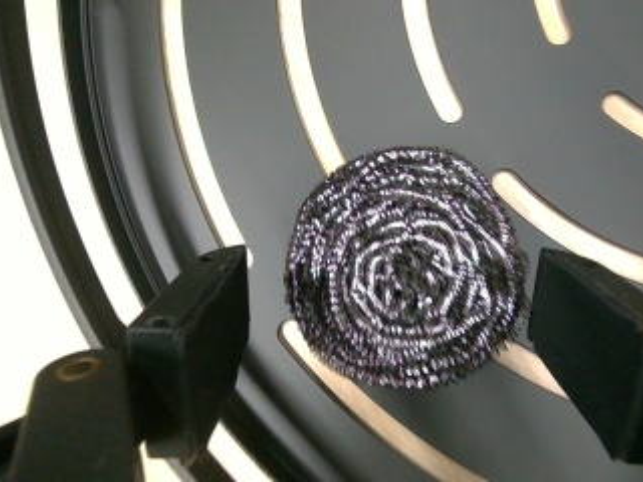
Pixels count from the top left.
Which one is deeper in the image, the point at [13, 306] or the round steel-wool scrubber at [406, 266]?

The farther one is the point at [13, 306].

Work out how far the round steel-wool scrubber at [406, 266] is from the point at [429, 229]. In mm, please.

They're about 9 millimeters apart.

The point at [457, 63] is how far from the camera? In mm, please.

The point at [457, 63] sits about 133 millimeters away.

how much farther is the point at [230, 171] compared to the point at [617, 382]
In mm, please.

Around 75 millimeters deeper.

